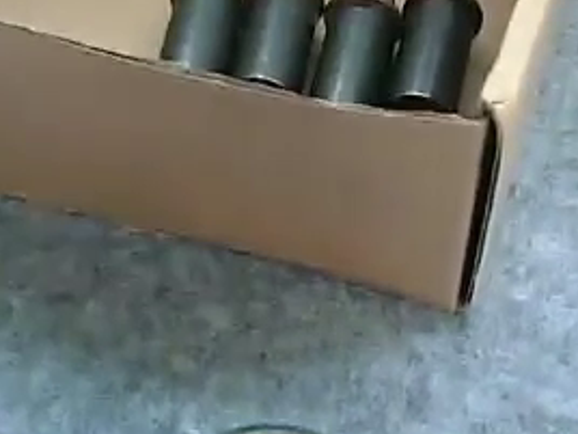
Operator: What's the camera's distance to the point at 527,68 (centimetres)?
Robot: About 17.7 centimetres
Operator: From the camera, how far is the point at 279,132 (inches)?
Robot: About 7.2 inches
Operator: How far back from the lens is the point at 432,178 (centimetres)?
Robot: About 18.2 centimetres
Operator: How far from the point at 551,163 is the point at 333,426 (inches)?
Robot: About 3.7 inches
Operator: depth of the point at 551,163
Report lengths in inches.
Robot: About 10.0 inches
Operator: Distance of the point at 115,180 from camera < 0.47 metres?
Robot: Yes
